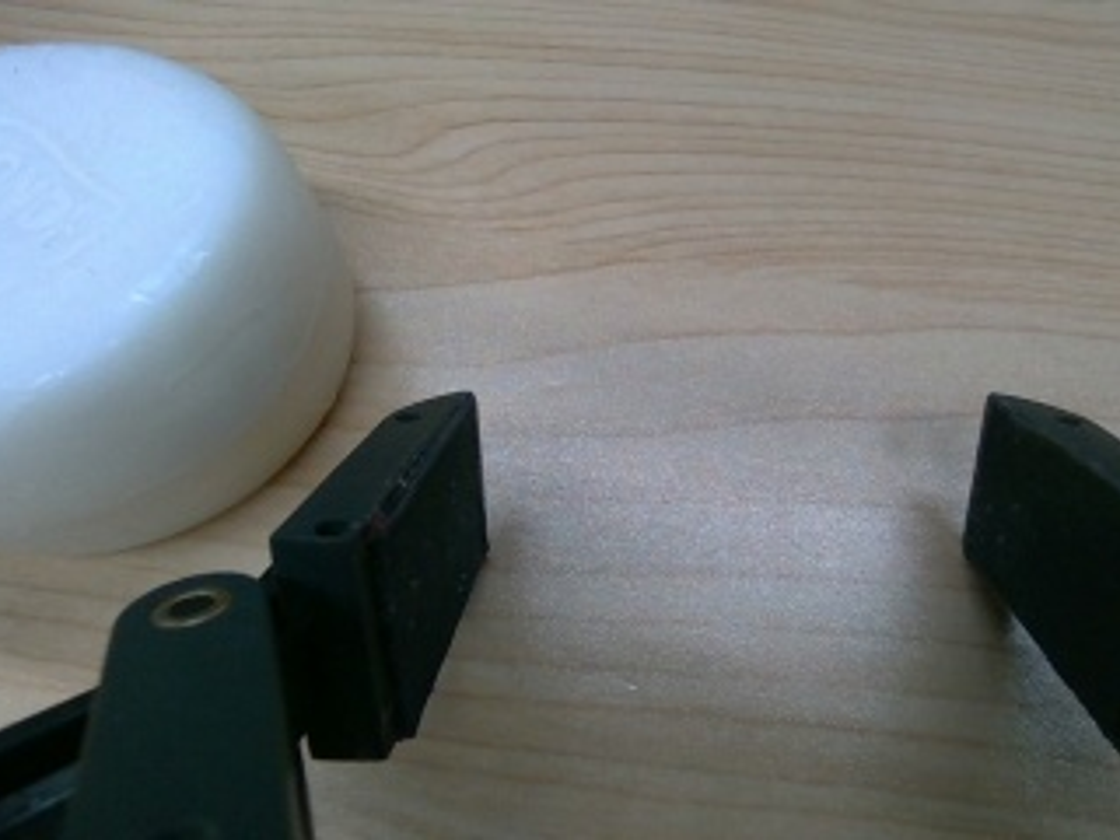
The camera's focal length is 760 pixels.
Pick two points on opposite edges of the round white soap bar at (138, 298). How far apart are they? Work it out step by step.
Real size ≈ 6.4 cm
Edge pixels: (138, 54), (138, 540)
Size in the image = 540 - 54 = 486 px
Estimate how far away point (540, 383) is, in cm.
11.9
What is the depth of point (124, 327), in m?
0.080
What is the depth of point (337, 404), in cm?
11.7
